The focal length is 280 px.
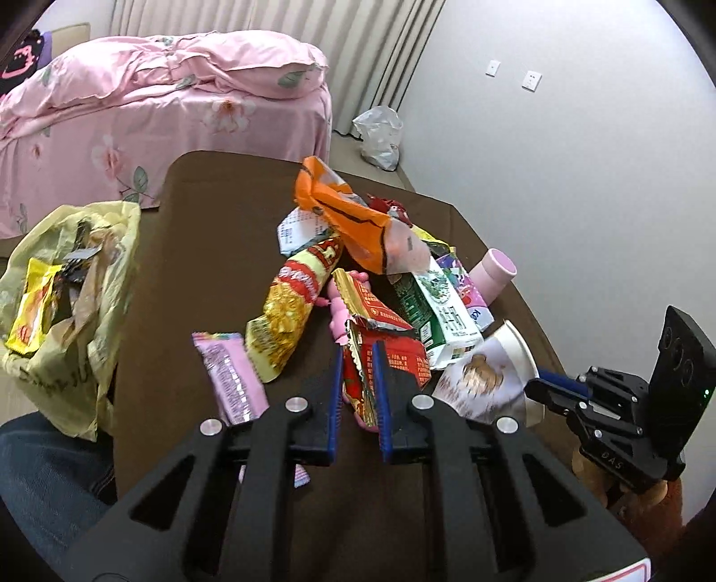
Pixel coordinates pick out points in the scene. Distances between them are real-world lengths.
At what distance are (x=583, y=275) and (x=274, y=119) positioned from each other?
858 mm

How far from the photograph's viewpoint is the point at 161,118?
352 millimetres

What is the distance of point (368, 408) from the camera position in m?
0.111

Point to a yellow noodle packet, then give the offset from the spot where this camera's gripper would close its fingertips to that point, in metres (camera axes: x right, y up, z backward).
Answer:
[291, 308], offset (-0.043, 0.019, -0.052)

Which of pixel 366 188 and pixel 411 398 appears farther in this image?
pixel 366 188

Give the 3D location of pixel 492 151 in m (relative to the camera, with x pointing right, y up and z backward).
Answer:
(0.580, 0.566, -0.954)

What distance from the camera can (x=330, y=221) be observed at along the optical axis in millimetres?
238

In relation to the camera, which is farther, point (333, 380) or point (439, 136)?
point (439, 136)

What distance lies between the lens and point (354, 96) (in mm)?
1801

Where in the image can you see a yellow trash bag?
[67,313]

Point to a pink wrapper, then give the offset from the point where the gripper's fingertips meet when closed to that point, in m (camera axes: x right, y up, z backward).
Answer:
[233,381], offset (-0.072, -0.022, -0.014)

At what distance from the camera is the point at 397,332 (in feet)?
0.472

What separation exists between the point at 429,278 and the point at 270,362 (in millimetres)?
183

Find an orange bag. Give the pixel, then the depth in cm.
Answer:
[344,210], 23.3 cm

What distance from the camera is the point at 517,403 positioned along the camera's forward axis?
0.169 meters

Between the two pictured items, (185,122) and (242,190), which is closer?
(242,190)

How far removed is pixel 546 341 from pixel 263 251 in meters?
0.430

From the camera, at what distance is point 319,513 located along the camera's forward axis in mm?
127

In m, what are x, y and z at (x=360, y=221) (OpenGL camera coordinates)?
(0.005, 0.055, -0.231)

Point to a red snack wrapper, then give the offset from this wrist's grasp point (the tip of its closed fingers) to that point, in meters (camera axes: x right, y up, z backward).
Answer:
[401, 353], offset (0.025, -0.001, -0.010)

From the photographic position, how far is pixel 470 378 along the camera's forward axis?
18.3 cm

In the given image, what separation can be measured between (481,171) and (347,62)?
144.9cm
